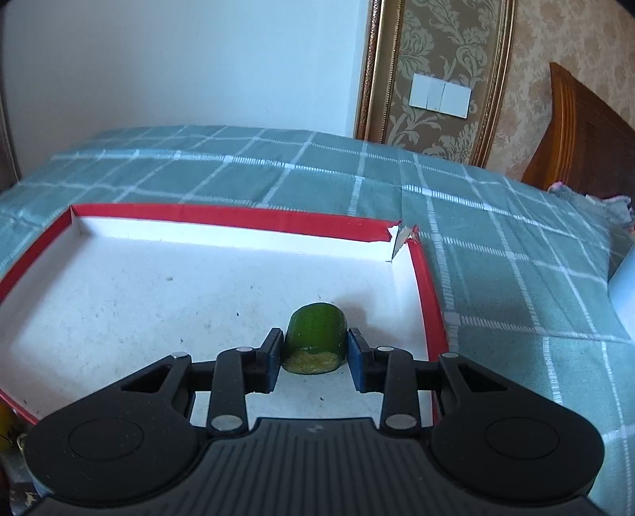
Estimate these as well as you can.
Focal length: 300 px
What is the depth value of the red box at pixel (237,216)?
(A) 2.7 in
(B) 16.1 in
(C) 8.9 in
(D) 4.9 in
C
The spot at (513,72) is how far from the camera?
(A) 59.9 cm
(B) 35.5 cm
A
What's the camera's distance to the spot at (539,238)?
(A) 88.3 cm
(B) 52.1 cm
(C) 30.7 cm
C
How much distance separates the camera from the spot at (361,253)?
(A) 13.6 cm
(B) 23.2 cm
B
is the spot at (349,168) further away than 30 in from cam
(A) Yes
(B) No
B
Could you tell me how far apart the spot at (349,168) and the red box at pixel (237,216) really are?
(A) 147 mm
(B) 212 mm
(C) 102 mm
B
